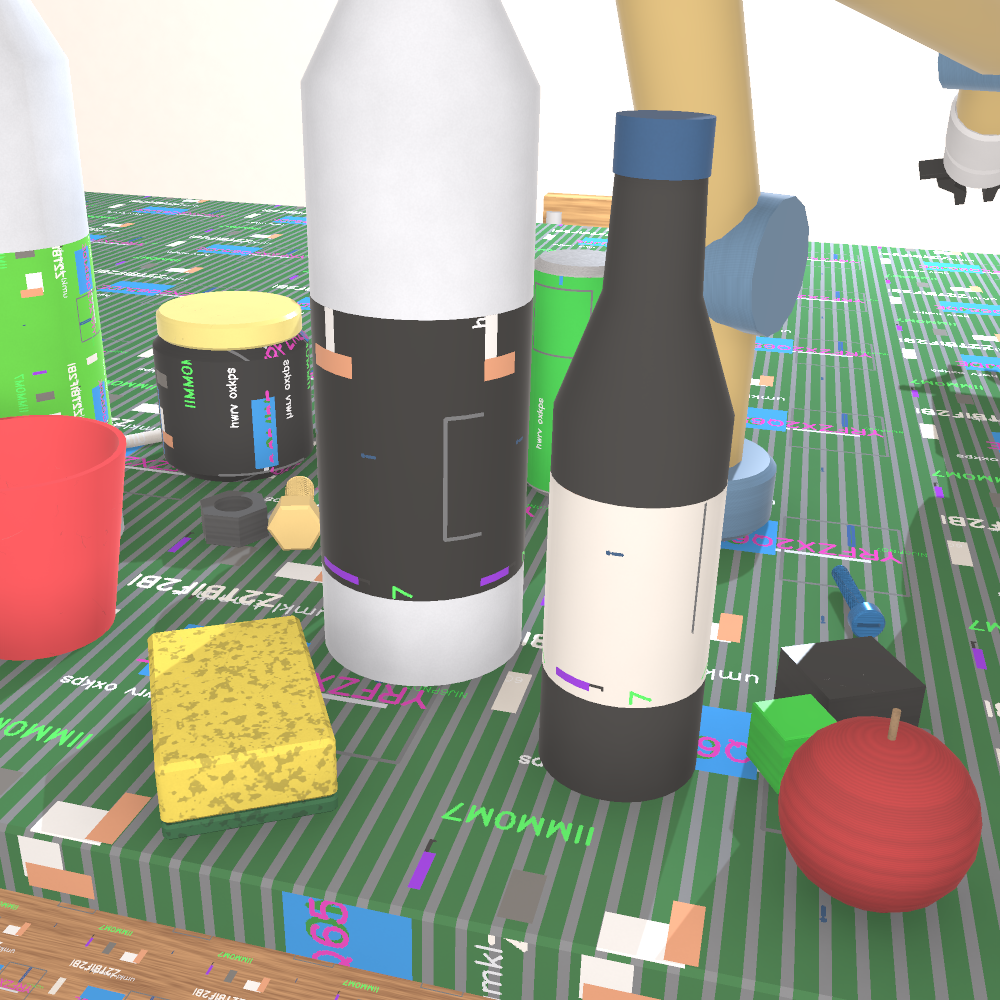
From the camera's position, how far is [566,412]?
36.8cm

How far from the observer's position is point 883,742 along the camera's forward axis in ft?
1.147

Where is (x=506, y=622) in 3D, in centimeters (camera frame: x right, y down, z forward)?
(0.3, 5.2, 48.5)

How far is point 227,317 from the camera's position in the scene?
64.3cm

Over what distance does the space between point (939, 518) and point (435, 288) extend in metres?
0.368

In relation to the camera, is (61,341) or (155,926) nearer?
(61,341)

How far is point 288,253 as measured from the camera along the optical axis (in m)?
1.259

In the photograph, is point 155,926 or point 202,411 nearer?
point 202,411

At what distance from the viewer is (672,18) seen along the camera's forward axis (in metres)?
0.475

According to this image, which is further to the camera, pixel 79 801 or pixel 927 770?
pixel 79 801

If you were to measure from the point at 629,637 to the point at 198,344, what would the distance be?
0.353 m

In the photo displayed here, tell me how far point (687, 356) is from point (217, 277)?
88.0cm

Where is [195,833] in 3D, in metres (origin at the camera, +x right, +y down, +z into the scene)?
(-0.103, 0.112, 0.386)

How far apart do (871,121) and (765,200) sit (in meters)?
3.111

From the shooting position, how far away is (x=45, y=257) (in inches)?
20.16

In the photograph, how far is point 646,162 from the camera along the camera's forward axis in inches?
13.22

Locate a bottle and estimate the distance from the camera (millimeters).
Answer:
(638,485), 360 millimeters

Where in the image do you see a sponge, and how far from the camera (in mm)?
(238,727), 394 mm

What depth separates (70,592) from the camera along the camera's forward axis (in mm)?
479
